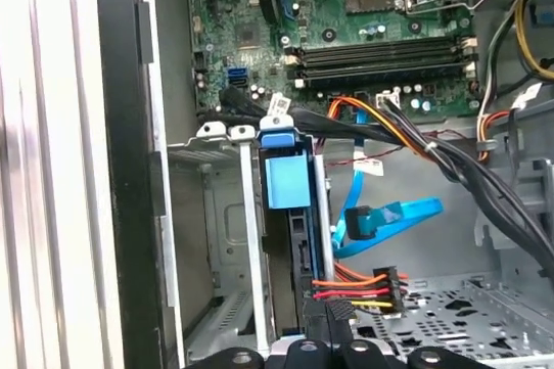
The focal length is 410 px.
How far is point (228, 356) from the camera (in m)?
0.110
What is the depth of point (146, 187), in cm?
19.3
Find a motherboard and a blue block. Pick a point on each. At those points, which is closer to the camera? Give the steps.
Motherboard: at (315, 6), depth ≈ 35.5 cm
Blue block: at (287, 175), depth ≈ 20.8 cm
Depths: 20.8 < 35.5
Closer to the camera: blue block
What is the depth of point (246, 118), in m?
0.294
